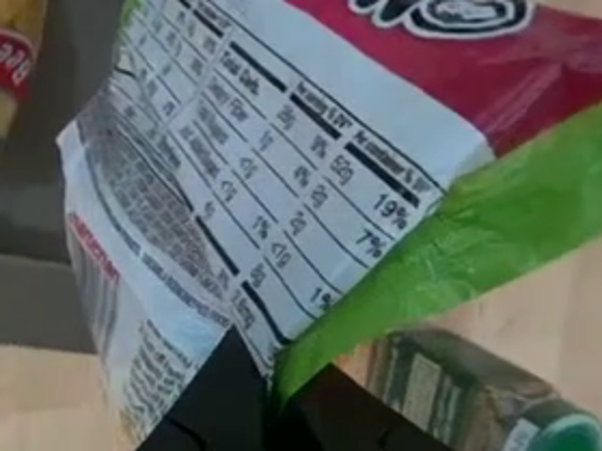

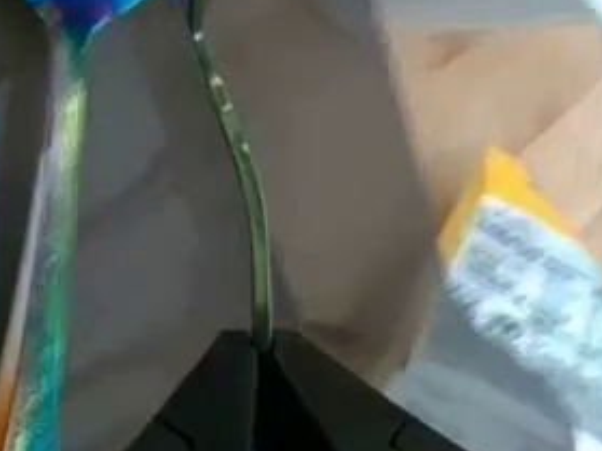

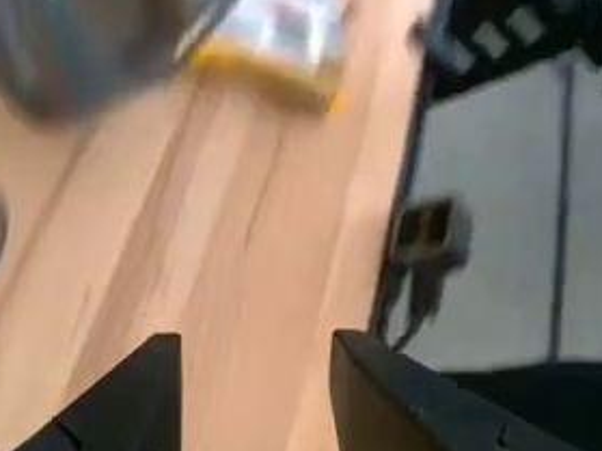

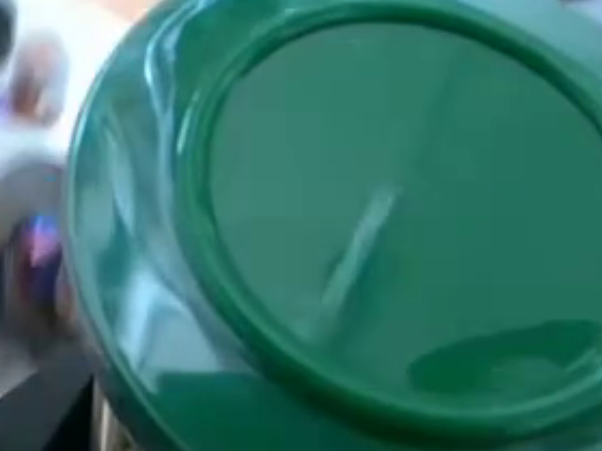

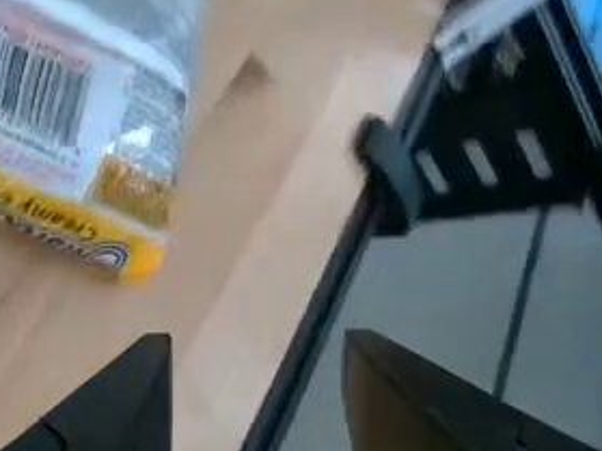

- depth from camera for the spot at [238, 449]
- It's roughly 0.260 m from the lens.
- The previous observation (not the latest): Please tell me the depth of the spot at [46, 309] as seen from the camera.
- Depth: 0.356 m.
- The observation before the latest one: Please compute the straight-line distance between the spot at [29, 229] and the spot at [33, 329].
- Roughly 0.053 m.
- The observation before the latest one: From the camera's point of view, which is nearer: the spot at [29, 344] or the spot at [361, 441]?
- The nearer one is the spot at [361, 441].
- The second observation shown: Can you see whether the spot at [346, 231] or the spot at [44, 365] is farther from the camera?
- The spot at [346, 231] sits farther back.
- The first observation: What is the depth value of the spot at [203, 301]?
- It's 0.104 m away.
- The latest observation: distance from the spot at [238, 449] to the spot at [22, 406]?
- Roughly 0.094 m.
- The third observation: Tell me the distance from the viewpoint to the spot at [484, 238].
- 2.346 m.
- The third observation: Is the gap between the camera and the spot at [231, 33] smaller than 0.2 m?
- no
